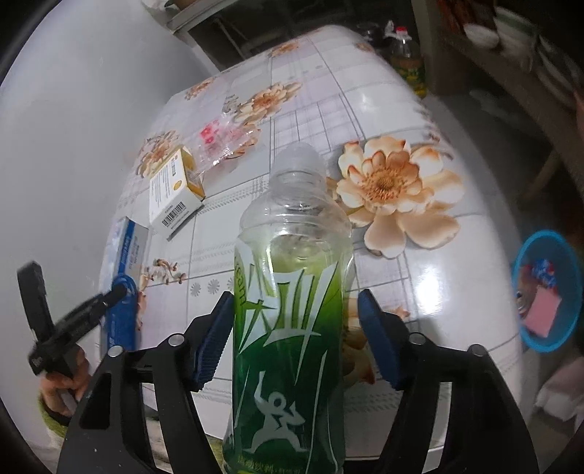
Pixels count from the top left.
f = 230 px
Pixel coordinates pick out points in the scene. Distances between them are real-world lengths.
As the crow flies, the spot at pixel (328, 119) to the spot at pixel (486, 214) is 18.5 cm.
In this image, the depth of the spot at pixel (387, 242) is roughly 14.8 cm.
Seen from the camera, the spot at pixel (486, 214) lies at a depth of 13.1 cm.
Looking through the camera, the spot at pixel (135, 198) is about 35.0 cm away.
